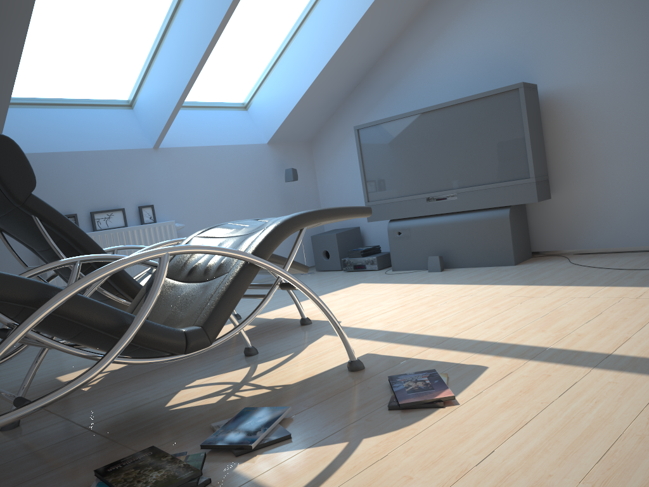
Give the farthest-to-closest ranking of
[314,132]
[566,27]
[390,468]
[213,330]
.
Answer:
1. [314,132]
2. [566,27]
3. [213,330]
4. [390,468]

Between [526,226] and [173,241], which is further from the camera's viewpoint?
[526,226]

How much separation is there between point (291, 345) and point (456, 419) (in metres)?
1.42

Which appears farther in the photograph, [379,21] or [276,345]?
[379,21]

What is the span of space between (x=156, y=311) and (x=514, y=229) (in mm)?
3284

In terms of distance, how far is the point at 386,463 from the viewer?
1544 millimetres

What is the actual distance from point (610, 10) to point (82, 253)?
4.10 metres

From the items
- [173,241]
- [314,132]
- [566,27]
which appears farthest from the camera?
[314,132]

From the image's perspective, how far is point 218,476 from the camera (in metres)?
1.62

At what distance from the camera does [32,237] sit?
2.75 meters

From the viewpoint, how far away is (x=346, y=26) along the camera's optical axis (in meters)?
5.21

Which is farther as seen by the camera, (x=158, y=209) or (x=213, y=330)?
(x=158, y=209)

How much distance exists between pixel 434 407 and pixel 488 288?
2.08m

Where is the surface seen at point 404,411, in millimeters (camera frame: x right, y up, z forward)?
(268, -566, 1892)

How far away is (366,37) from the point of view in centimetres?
538

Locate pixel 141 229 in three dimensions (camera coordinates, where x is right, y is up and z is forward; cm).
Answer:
(-165, 12, 504)

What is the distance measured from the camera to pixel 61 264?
2340 mm

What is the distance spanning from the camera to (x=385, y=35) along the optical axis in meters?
5.50

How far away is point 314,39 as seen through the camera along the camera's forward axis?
551 cm

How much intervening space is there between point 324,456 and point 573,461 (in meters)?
0.67

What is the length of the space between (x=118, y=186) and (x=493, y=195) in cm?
328

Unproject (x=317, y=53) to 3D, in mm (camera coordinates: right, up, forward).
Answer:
(-72, 1863, 5517)

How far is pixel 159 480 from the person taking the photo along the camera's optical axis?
1517 mm
